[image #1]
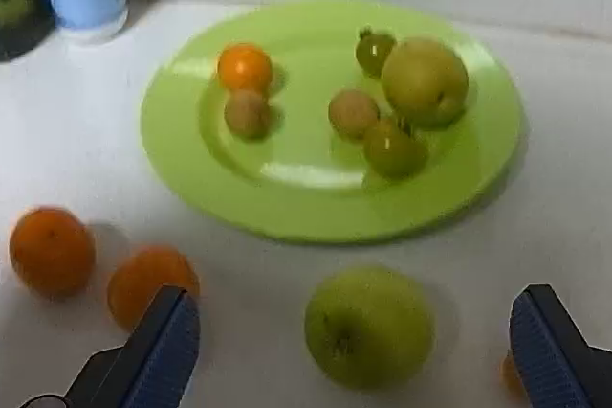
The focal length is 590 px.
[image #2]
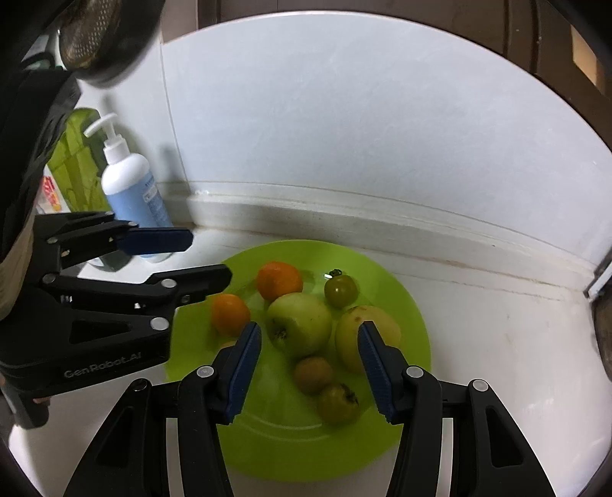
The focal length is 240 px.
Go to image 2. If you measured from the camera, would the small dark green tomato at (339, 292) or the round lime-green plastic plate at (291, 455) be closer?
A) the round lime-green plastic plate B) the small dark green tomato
A

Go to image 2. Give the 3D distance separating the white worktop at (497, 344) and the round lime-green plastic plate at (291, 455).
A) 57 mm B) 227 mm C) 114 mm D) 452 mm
B

